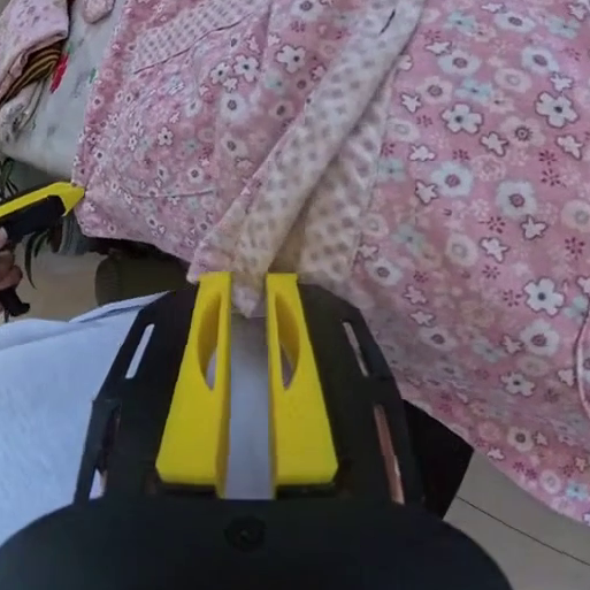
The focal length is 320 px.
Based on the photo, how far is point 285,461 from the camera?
63 millimetres

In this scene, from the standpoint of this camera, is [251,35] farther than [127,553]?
Yes

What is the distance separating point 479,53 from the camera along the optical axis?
0.279 ft

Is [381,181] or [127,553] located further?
[381,181]

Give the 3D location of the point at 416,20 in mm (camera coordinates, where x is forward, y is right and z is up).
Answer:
(90, 50, 98)

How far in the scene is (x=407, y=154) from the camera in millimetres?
101

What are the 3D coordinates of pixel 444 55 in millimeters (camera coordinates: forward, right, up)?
(90, 57, 81)

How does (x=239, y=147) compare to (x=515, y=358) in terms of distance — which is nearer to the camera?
(x=515, y=358)

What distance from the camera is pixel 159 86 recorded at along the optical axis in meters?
0.168

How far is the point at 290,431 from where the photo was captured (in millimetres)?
68

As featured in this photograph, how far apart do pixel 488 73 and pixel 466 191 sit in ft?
0.143

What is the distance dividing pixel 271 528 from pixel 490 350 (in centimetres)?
9.2

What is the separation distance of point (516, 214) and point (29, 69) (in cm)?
65.1

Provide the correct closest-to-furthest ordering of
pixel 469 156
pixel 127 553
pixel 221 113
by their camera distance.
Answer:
pixel 127 553
pixel 469 156
pixel 221 113

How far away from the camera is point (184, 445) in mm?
62

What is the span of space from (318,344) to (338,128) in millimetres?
74

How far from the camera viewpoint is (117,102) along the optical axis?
203 millimetres

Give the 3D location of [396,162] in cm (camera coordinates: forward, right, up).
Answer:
(10.3, 3.5, 4.4)

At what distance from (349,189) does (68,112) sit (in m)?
0.403

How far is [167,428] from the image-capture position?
0.211 ft

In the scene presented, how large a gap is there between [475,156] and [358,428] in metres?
0.088

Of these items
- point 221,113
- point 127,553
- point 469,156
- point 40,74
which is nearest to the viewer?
point 127,553

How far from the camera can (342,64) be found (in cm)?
10.2
